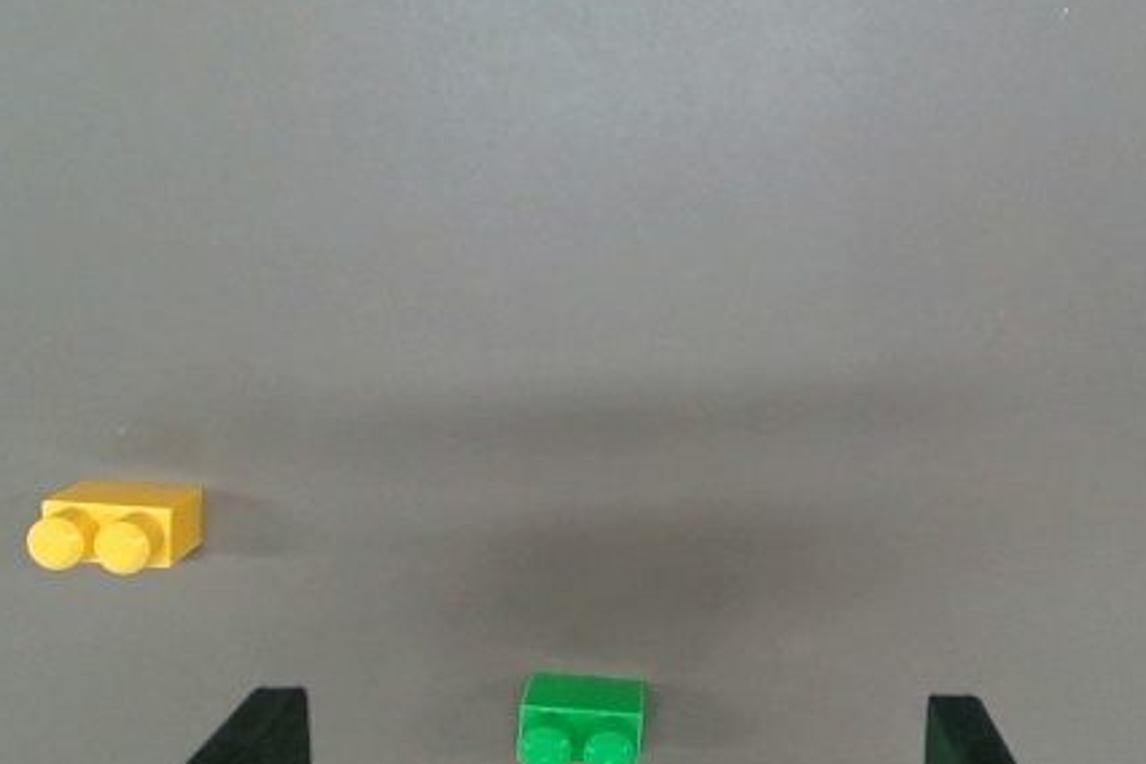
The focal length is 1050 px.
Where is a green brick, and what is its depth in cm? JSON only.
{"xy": [577, 719], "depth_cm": 53.0}
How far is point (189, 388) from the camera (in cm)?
53.7
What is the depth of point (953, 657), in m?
0.573
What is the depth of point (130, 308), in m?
0.530
